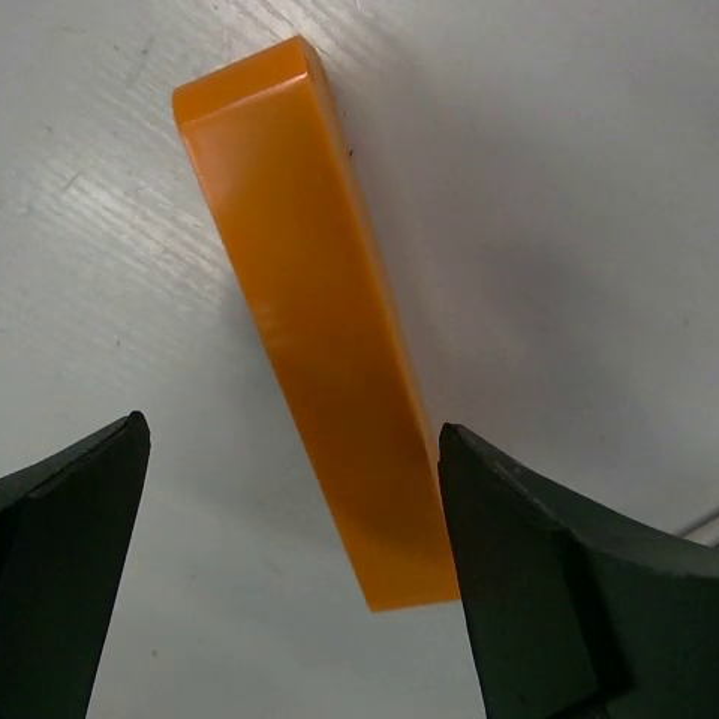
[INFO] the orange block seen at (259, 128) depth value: 5 inches
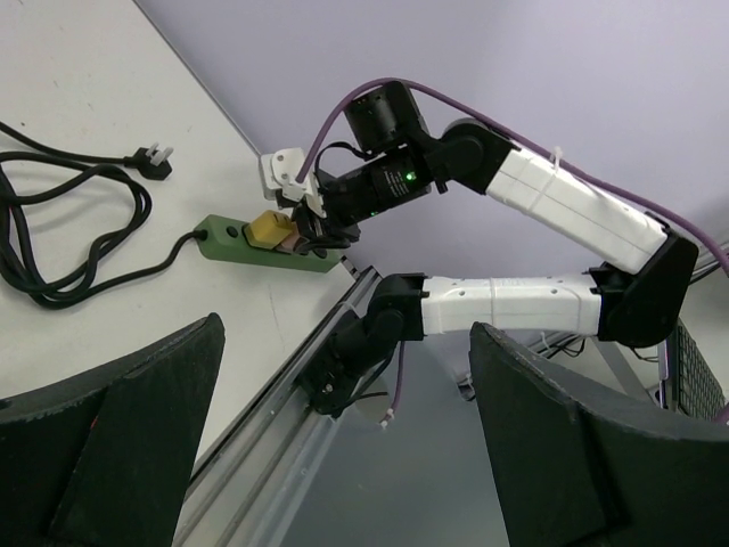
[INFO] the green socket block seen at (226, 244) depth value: 20 inches
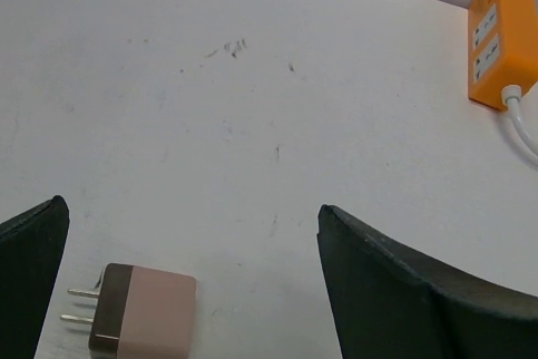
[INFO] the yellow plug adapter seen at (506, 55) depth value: 13 inches
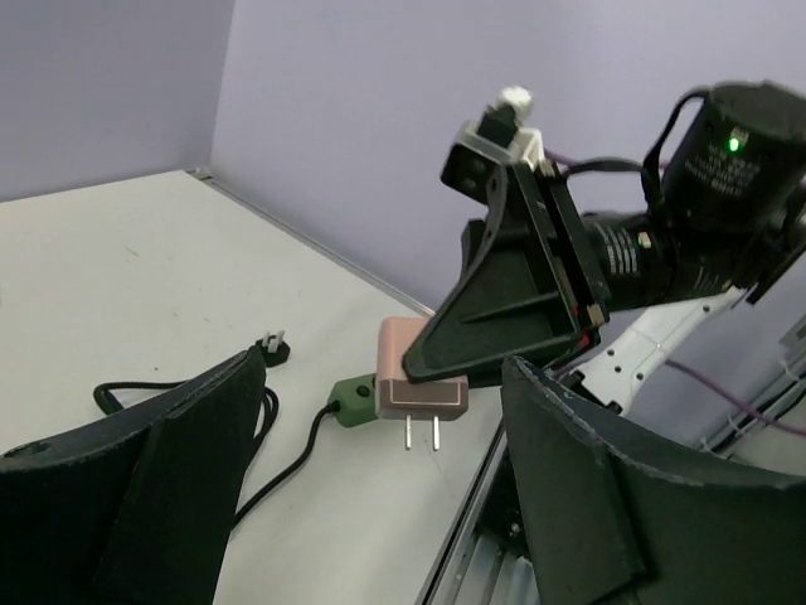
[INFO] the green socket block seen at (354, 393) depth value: 22 inches
